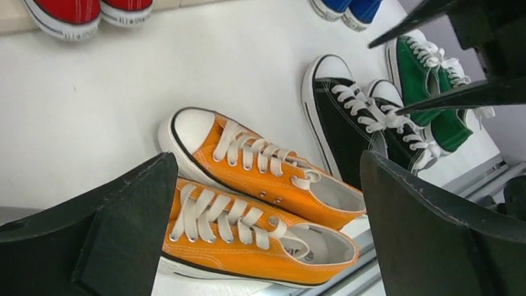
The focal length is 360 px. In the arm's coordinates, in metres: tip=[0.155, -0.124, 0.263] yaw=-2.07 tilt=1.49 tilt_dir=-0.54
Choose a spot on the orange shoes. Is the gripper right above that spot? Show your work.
Orange shoes: pixel (269, 179)
Spot straight below the gripper: (148, 270)
Gap right in the picture: about 0.101 m
Gap up in the picture: about 0.093 m
Picture right, in the arm's axes = (cos(yaw), sin(yaw)) = (cos(-2.07), sin(-2.07)) = (-0.479, -0.878)
Picture up, in the arm's axes = (-sin(yaw), cos(yaw)) = (0.878, -0.479)
Move = gap right * picture right + gap up * picture up = 0.101 * (-0.479, -0.878) + 0.093 * (0.878, -0.479) = (0.033, -0.133) m
Target = tip + move = (0.155, -0.124) + (0.033, -0.133) = (0.188, -0.257) m
Distance to move = sqrt(0.033^2 + (-0.133)^2) = 0.137 m
Lined up (within 0.02 m)? 0.137 >= 0.02, so no
